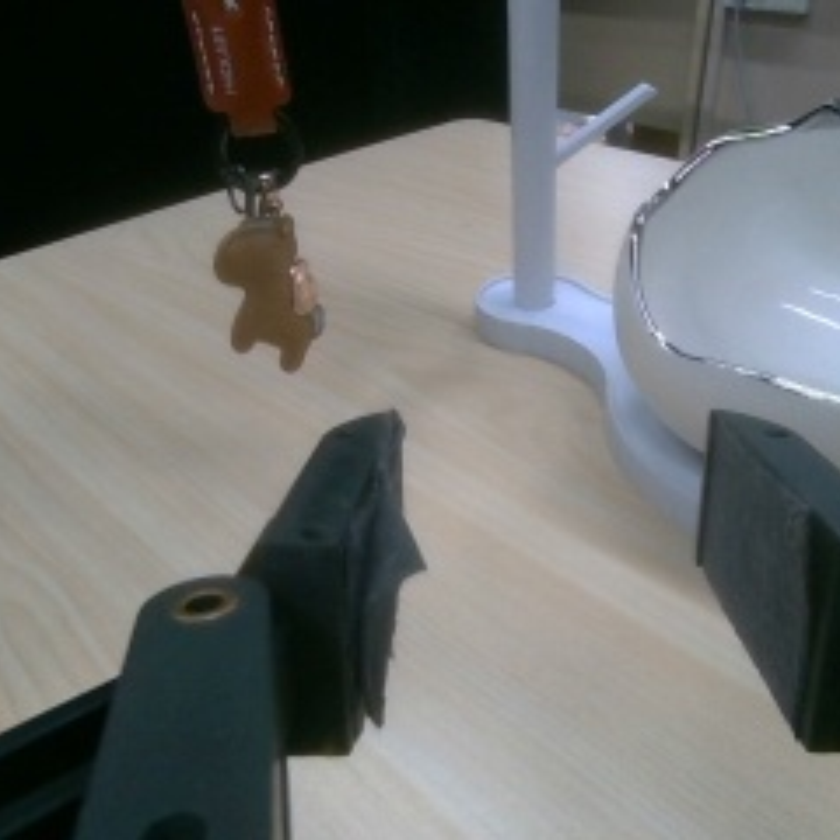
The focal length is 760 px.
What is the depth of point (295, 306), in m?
0.25
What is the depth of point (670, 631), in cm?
22.6
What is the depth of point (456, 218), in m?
0.50
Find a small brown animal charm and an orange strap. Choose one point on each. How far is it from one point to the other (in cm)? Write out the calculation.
Small brown animal charm: at (257, 264), depth ≈ 24.0 cm
Orange strap: at (243, 36), depth ≈ 21.4 cm
Gap in the image plane ≈ 5.9 cm
Depth gap = 24.0 - 21.4 = 2.6 cm
Total distance = √(gap in the image plane² + depth gap²) = √(5.9² + 2.6²) = 6.4 cm
